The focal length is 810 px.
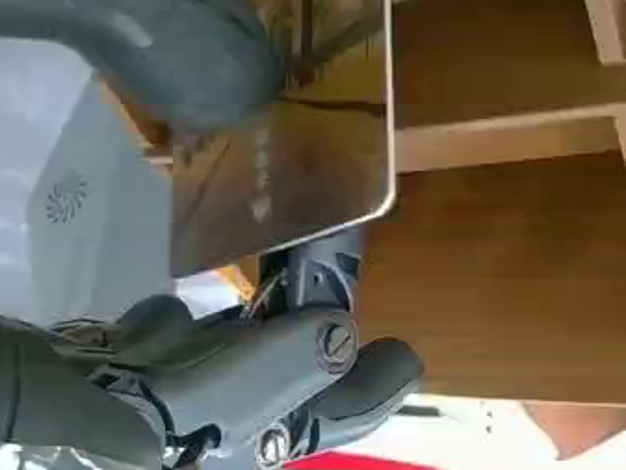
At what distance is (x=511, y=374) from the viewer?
0.196 m

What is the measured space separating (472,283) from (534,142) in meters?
0.039

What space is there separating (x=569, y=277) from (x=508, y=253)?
0.016 metres

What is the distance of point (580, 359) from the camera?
0.623 feet

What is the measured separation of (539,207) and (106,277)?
1.142m

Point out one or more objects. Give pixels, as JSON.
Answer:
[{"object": "card", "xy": [303, 73]}]

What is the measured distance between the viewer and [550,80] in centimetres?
13.3

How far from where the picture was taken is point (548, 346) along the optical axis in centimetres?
19.4

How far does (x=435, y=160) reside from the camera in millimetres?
221

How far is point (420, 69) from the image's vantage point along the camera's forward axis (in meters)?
0.146

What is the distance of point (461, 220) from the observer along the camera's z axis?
0.709 ft

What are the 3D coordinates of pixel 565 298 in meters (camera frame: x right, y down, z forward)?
(0.059, 0.015, 0.196)

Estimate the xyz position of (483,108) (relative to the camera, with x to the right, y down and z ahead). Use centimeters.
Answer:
(2.9, -2.2, 13.7)

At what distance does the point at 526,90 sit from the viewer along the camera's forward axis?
0.135 m
